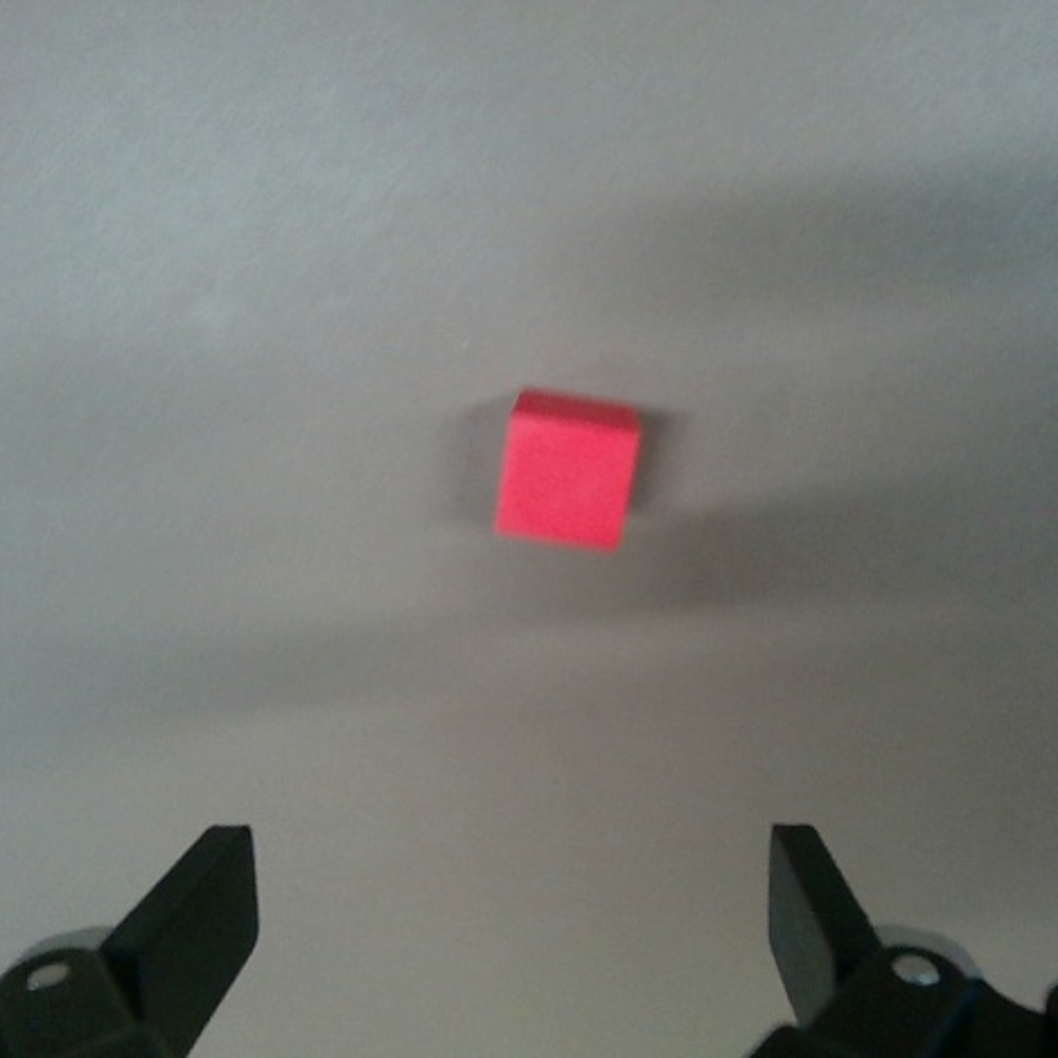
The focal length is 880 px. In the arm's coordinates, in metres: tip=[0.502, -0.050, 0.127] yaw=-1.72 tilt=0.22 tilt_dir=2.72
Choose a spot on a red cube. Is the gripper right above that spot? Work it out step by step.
Red cube: at (569, 463)
Going straight down, the gripper lands at: (559, 626)
Offset right in the image ≈ 0.005 m
Offset up in the image ≈ 0.059 m
Image right, in the arm's axes = (cos(yaw), sin(yaw)) = (cos(-1.72), sin(-1.72)) = (-0.149, -0.989)
Image up, in the arm's axes = (-sin(yaw), cos(yaw)) = (0.989, -0.149)
Move = offset right * image right + offset up * image up = 0.005 * (-0.149, -0.989) + 0.059 * (0.989, -0.149) = (0.058, -0.014) m
New position = tip + move = (0.502, -0.050) + (0.058, -0.014) = (0.560, -0.064) m
Length of the move = sqrt(0.058^2 + (-0.014)^2) = 0.060 m
Lined up (within 0.02 m)? 0.060 >= 0.02, so no
